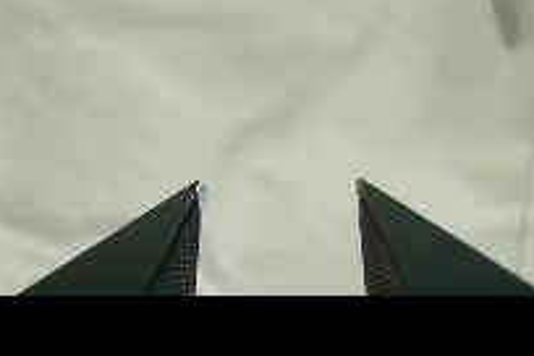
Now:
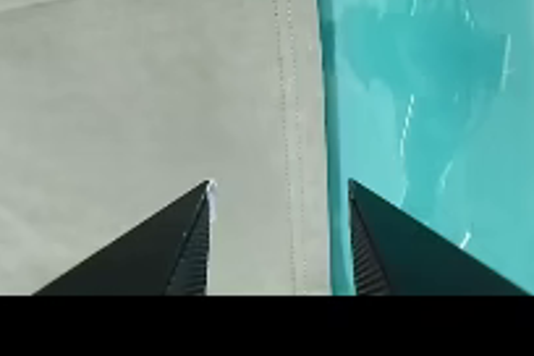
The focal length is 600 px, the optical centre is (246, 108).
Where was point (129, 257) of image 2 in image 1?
on the gripper
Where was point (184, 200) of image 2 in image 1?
on the gripper
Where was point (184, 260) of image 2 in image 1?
on the gripper
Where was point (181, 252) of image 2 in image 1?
on the gripper
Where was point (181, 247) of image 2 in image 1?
on the gripper
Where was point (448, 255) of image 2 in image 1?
on the gripper
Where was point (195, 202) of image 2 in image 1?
on the gripper
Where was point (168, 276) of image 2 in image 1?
on the gripper
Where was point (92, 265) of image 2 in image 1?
on the gripper
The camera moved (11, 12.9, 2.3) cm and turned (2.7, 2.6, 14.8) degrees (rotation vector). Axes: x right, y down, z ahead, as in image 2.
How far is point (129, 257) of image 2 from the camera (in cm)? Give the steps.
Match in image 1: it moves with the camera, so can't triangulate
Depth ≈ 11.7 cm
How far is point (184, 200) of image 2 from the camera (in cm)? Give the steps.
Match in image 1: it moves with the camera, so can't triangulate
Depth ≈ 15.0 cm
